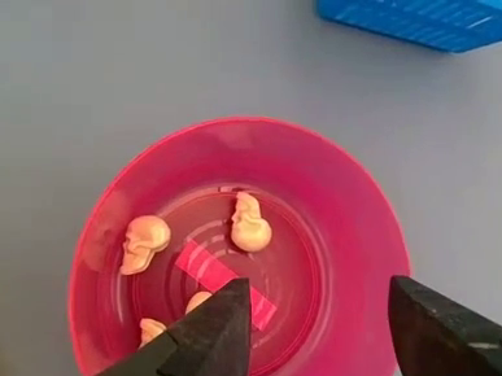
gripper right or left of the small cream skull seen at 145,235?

right

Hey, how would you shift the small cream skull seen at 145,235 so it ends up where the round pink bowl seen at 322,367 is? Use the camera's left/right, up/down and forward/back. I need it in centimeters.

6.7 to the right, 5.6 down and 2.3 forward

